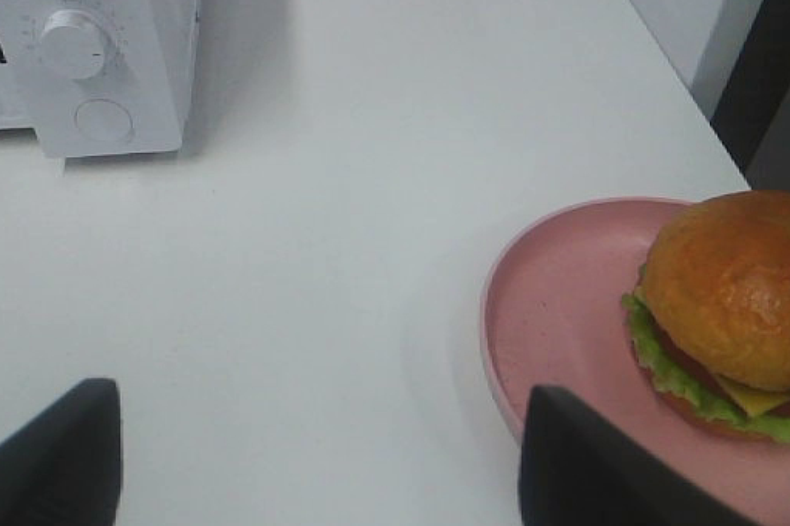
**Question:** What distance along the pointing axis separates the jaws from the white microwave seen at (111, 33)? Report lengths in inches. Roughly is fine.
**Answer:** roughly 14 in

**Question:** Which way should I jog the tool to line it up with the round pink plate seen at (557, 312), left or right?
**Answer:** right

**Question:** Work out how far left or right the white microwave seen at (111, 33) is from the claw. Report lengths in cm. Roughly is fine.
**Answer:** 12 cm to the left

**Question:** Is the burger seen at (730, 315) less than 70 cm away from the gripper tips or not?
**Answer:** yes

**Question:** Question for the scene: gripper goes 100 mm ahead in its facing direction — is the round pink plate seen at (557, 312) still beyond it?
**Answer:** yes

